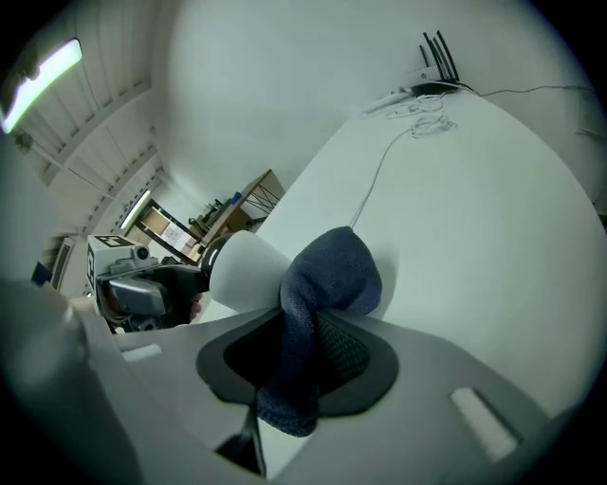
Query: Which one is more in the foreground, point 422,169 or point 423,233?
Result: point 423,233
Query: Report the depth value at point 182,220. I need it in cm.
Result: approx. 348.8 cm
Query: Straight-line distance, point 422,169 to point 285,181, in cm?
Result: approx. 137.4 cm
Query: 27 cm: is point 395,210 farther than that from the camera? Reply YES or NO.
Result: NO
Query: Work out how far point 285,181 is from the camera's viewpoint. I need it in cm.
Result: approx. 140.0 cm
